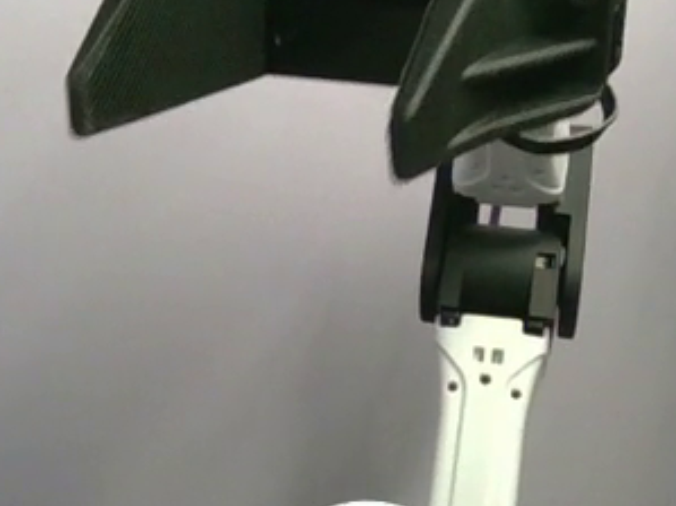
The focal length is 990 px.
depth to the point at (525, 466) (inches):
31.6
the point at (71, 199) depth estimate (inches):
29.7
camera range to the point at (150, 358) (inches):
30.6
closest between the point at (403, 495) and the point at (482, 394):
point at (482, 394)
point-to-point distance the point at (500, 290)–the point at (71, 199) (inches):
14.5
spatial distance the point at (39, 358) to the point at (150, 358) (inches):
3.4
